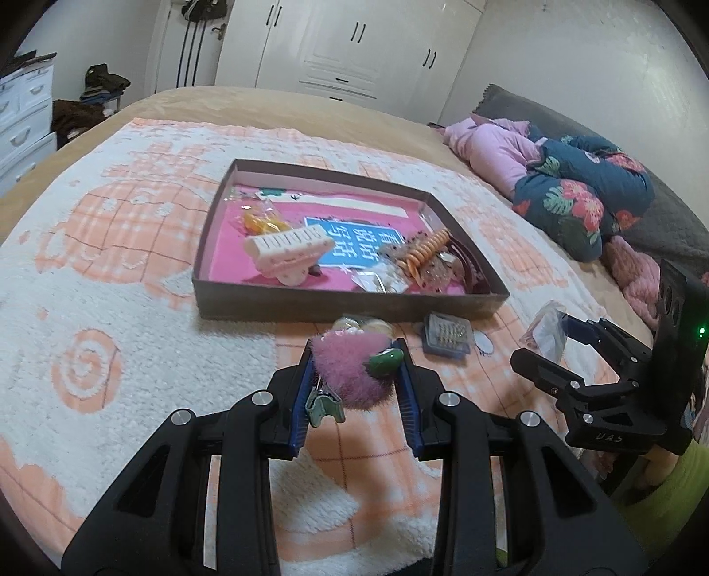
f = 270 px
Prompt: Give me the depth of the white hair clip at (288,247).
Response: Approximately 21.2 centimetres.

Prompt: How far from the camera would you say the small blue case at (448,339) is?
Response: Approximately 22.1 centimetres.

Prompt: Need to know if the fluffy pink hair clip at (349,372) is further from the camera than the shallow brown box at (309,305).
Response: No.

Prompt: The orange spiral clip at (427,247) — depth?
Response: Approximately 28.5 centimetres.

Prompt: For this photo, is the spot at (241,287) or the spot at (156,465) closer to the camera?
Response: The spot at (156,465).

